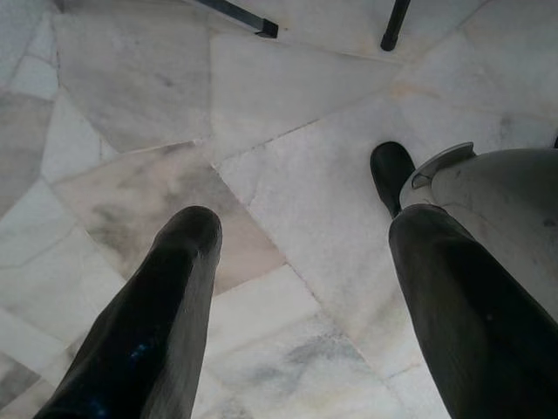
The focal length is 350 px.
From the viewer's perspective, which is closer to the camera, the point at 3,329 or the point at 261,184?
the point at 261,184

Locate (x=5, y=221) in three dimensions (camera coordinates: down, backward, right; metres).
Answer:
(0.017, -0.694, -0.556)

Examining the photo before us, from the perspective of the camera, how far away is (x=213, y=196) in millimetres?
618

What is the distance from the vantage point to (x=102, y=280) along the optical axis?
0.683 meters

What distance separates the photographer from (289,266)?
619 mm

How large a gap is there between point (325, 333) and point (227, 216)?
27.6 cm

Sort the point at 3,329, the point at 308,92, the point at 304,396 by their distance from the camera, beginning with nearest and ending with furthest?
the point at 308,92 → the point at 304,396 → the point at 3,329

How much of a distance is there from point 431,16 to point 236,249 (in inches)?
19.33

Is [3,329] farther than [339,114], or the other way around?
[3,329]

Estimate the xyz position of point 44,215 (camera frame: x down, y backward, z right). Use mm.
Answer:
(5, -677, -466)

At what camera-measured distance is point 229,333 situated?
658 mm

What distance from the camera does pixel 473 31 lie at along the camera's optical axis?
1.717 ft

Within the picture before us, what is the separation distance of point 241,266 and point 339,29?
0.431 metres

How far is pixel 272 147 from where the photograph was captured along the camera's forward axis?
590 mm

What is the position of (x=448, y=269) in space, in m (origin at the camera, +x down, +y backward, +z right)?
(0.012, -0.071, 0.034)

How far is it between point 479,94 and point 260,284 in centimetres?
47.6

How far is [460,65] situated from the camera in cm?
53.3

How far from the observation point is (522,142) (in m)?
0.537

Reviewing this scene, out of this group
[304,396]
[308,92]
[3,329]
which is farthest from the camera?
[3,329]

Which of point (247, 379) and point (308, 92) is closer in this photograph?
point (308, 92)

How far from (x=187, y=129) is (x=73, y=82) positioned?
0.749 feet

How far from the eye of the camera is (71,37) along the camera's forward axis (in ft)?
1.983

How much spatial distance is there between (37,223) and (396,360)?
0.732m
